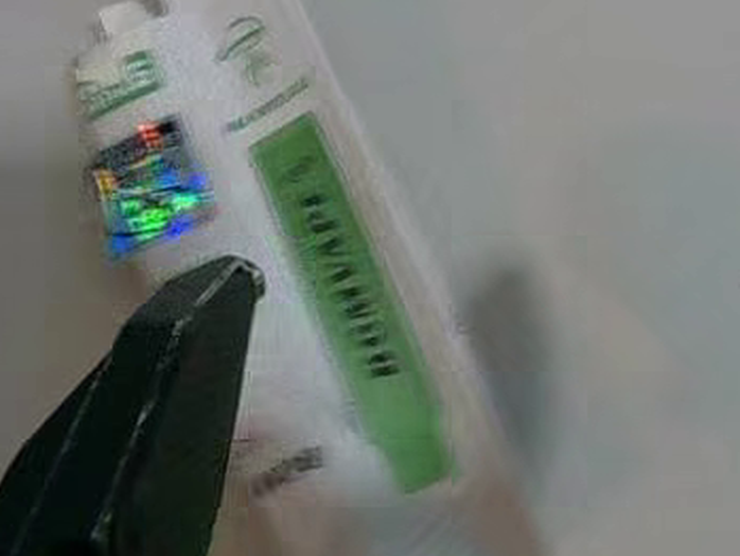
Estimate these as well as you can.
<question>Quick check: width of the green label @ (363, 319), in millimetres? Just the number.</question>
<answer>14</answer>
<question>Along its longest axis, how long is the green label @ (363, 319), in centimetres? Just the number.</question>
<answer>7.0</answer>
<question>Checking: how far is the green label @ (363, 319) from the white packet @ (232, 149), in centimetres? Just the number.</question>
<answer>4.2</answer>
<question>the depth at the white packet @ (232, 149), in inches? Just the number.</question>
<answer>6.4</answer>
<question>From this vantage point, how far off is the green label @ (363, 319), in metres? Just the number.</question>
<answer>0.152</answer>
